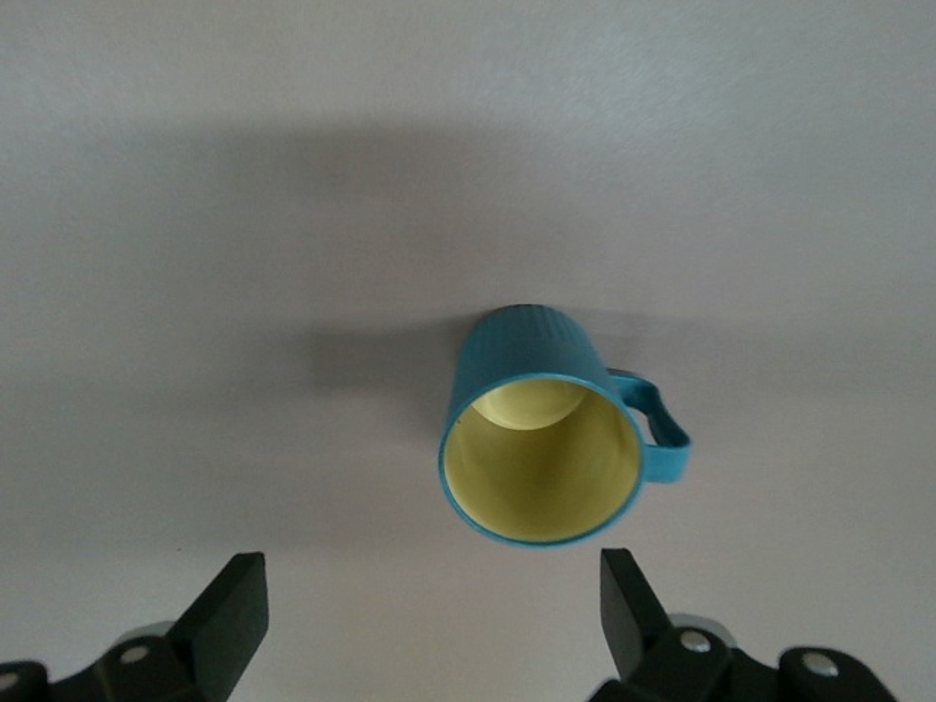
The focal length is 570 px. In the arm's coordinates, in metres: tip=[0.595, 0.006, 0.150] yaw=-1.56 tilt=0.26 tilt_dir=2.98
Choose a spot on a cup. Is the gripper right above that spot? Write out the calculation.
Cup: at (547, 459)
Where the gripper would land: (449, 449)
Gap right in the image ≈ 0.046 m
Gap up in the image ≈ -0.044 m
Image right, in the arm's axes = (cos(yaw), sin(yaw)) = (cos(-1.56), sin(-1.56)) = (0.011, -1.000)
Image up, in the arm's axes = (-sin(yaw), cos(yaw)) = (1.000, 0.011)
Move = gap right × image right + gap up × image up = 0.046 × (0.011, -1.000) + (-0.044) × (1.000, 0.011) = (-0.043, -0.046) m
Goal = tip + move = (0.595, 0.006) + (-0.043, -0.046) = (0.552, -0.040) m
Distance to move = √((-0.043)² + (-0.046)²) = 0.063 m
Lined up (within 0.02 m)? 0.063 ≥ 0.02, so no
